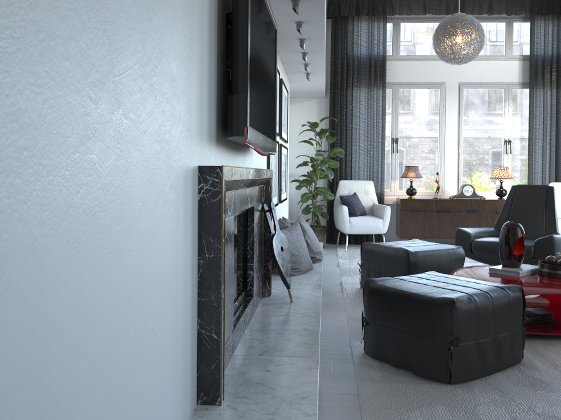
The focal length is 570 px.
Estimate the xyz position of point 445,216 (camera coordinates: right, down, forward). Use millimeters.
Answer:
(1975, 76, 6805)

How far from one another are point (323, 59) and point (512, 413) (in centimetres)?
345

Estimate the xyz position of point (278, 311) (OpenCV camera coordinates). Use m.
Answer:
(-0.01, 0.55, 3.10)

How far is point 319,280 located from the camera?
3.99m

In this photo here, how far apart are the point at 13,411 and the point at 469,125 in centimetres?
714

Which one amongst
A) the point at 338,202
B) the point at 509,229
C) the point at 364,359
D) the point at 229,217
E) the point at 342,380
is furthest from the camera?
the point at 338,202

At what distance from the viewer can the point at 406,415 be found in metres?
2.14

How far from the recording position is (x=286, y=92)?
553cm

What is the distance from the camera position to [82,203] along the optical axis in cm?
95

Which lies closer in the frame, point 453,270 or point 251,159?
point 251,159

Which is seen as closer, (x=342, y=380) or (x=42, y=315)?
(x=42, y=315)

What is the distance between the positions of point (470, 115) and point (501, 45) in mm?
968

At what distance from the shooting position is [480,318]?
2.49 meters

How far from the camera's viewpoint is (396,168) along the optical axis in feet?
23.9

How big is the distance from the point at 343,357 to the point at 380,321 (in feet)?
0.90

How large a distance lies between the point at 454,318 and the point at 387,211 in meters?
4.22

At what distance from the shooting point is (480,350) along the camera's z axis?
2.50m

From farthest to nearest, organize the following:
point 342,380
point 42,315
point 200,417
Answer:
point 342,380 → point 200,417 → point 42,315

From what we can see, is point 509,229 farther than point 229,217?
Yes

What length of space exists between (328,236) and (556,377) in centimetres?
483

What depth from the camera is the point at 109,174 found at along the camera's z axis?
3.51 feet

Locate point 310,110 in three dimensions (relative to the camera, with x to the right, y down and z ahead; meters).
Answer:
(0.38, -1.29, 7.34)

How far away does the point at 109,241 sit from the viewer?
1079 millimetres
